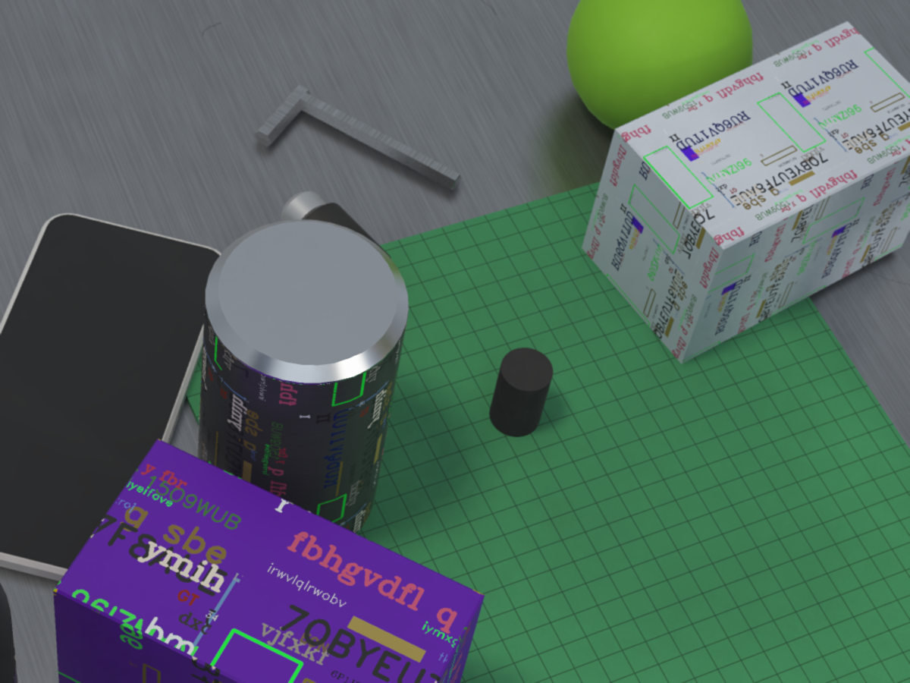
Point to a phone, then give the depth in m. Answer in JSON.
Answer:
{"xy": [90, 377], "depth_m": 0.788}

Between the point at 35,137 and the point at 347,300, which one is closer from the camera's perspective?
the point at 347,300

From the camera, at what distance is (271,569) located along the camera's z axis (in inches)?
26.35

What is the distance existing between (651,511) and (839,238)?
0.137 meters

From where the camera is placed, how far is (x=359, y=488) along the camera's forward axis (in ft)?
2.410

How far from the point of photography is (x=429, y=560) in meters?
0.767

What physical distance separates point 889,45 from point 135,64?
340 mm

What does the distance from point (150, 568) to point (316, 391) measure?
7.7cm

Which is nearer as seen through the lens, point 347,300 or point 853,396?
point 347,300

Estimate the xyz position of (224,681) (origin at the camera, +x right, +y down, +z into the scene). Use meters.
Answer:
(-0.071, 0.105, 0.650)

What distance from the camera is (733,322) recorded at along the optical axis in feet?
2.732

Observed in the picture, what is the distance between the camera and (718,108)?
2.666 feet

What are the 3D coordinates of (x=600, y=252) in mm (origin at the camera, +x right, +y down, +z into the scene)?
(59, -36, 849)

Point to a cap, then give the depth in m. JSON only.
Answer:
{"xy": [520, 391], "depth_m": 0.778}

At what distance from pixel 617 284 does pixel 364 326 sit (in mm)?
200

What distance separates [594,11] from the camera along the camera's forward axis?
2.830ft

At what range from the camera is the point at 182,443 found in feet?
2.579

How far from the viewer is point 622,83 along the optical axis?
85.6 cm

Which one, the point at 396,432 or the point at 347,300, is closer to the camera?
the point at 347,300
